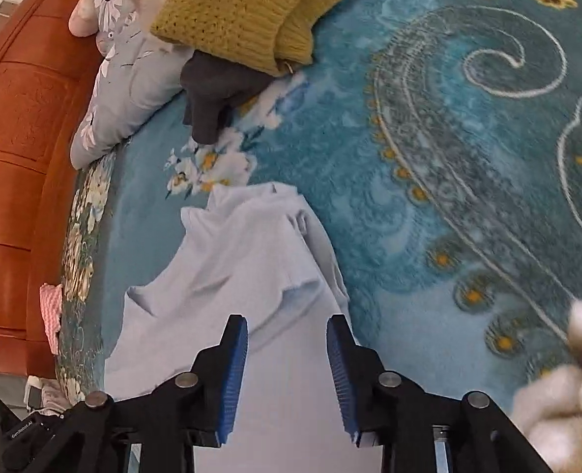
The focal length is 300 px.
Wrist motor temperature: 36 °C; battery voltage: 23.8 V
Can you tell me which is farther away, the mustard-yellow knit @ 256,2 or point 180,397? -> mustard-yellow knit @ 256,2
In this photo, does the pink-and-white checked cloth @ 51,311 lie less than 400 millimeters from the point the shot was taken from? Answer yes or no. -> No.
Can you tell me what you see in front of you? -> I see a pale cloth lying on a blue patterned cover beyond my black gripper fingers, with other fabric items at the top and reddish-brown wood on the left.
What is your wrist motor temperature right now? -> My wrist motor temperature is 36 °C.
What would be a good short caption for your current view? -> Pale cloth on patterned blue fabric
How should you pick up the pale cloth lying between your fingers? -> Pinch a raised fold and lift gently
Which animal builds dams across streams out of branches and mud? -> The beaver
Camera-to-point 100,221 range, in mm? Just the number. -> 540
